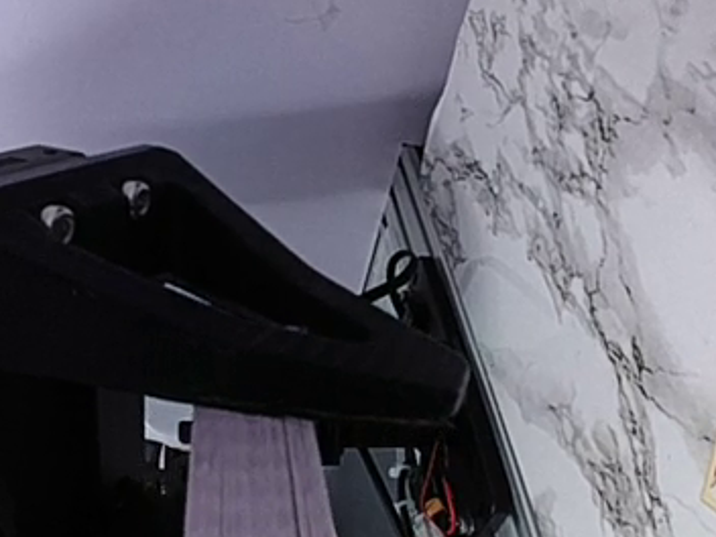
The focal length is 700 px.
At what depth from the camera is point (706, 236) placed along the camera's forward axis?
0.211 metres

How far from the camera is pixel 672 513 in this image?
213 mm

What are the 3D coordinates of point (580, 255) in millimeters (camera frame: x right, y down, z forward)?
(95, -5, 289)

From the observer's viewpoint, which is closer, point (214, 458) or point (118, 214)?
point (214, 458)

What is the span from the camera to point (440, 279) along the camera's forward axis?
0.456m

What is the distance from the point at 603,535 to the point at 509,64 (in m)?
0.248

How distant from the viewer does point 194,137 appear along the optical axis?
1.738ft

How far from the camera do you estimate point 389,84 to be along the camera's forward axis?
1.725 ft

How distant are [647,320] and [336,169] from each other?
14.52 inches

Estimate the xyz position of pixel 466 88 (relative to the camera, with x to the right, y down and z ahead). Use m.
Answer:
(0.069, -0.113, 0.430)

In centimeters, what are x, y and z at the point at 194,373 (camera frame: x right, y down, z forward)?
(-2.1, 1.4, 8.8)

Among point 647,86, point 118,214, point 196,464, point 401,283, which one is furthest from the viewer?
point 401,283

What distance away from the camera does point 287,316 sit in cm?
11.5

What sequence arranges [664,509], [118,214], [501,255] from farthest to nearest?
[501,255] → [664,509] → [118,214]

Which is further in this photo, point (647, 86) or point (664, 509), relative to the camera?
point (647, 86)

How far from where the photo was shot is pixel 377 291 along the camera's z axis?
526mm

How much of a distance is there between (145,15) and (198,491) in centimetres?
45.3

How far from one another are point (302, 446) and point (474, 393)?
0.309m

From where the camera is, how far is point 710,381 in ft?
0.666

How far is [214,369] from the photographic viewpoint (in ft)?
0.289

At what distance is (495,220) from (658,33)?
6.25 inches

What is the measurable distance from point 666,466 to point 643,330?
0.167ft

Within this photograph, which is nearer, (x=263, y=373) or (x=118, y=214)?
(x=263, y=373)
